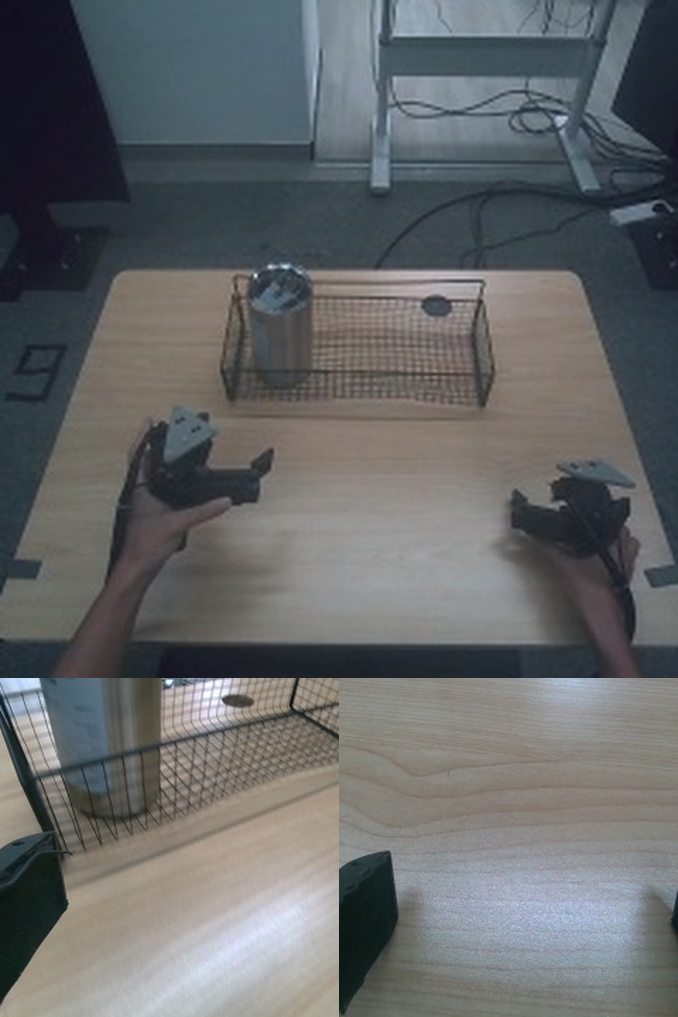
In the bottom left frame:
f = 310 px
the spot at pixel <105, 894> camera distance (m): 0.241
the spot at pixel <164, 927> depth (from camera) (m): 0.221
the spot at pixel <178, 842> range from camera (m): 0.274
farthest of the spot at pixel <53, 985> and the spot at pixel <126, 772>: spot at pixel <126, 772>
